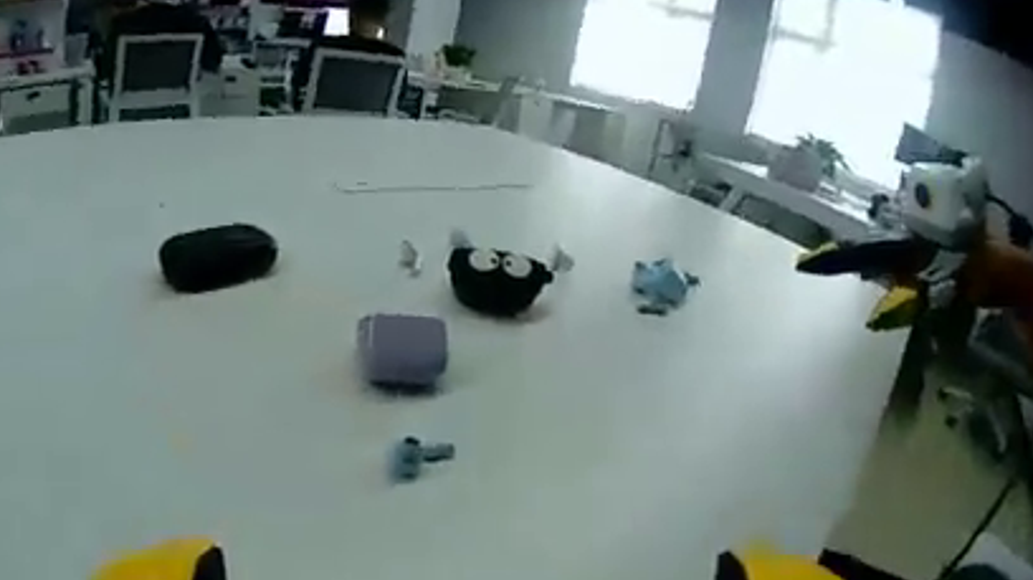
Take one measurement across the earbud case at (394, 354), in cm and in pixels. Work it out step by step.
Real size ≈ 4.7 cm
Opposite edges: (358, 354), (446, 354)
Size in the image = 446 − 358 = 88 px
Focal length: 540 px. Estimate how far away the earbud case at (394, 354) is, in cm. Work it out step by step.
Distance = focal length × real size / size in the image = 540 × 4.7 / 88 = 28.8 cm
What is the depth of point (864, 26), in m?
3.207
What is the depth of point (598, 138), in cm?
484.8
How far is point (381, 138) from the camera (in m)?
0.957
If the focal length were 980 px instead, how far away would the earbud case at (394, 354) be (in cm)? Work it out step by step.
Distance = focal length × real size / size in the image = 980 × 4.7 / 88 = 52.3 cm
